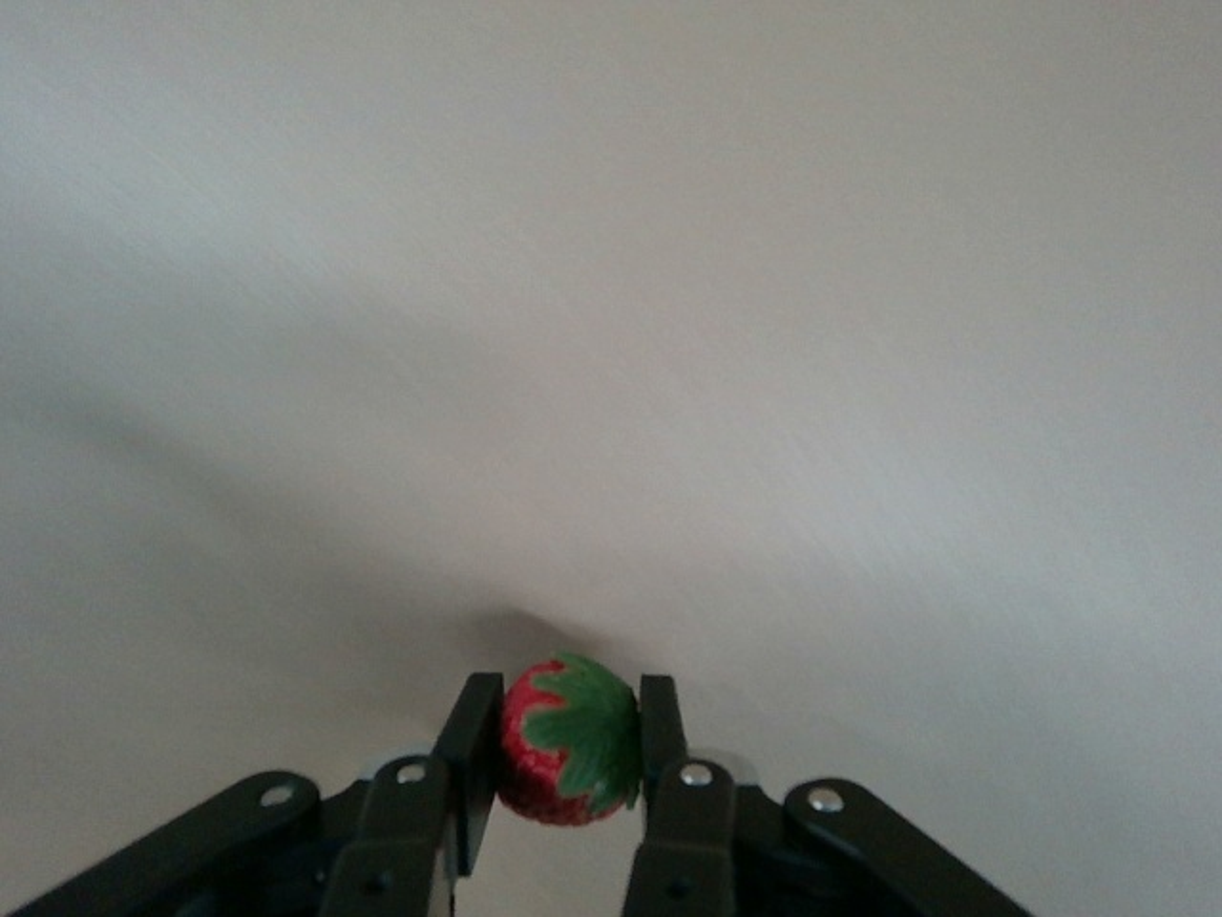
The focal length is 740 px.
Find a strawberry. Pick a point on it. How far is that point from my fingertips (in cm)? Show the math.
Where the fingertips would meet: pixel (570, 746), depth: about 16.4 cm
Strawberry: pixel (568, 767), depth: about 13.7 cm
Forward = object depth - fingertip depth = 13.7 - 16.4 = -2.7 cm
Right of the fingertips: about 0.1 cm
Down from the fingertips: about -0.7 cm
Total distance = sqrt(forward^2 + right^2 + down^2) = sqrt((-2.7)^2 + 0.1^2 + (-0.7)^2) = 2.8 cm
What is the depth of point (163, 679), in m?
0.169
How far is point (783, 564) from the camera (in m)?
0.179
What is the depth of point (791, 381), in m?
0.177
